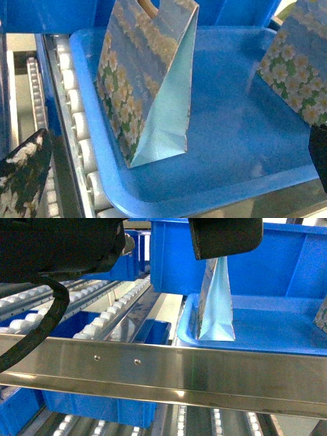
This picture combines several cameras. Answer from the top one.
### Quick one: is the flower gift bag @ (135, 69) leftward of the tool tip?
Yep

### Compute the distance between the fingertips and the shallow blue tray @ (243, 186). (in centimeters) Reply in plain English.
Distance is 16.8 cm.

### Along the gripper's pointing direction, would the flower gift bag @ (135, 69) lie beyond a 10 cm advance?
Yep

